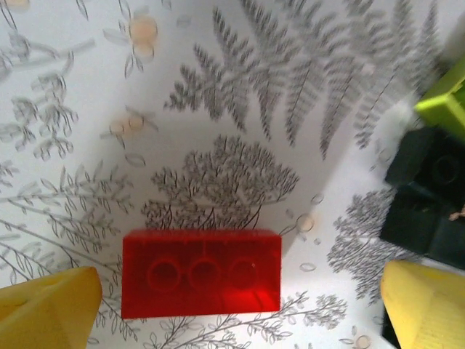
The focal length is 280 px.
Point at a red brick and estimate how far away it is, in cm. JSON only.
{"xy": [200, 273], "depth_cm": 11.3}
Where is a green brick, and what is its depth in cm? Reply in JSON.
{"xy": [447, 101], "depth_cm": 13.3}
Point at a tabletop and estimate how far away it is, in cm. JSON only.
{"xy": [218, 87], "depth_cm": 13.7}
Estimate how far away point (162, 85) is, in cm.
13.3
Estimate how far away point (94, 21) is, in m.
0.13
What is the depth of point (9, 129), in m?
0.12
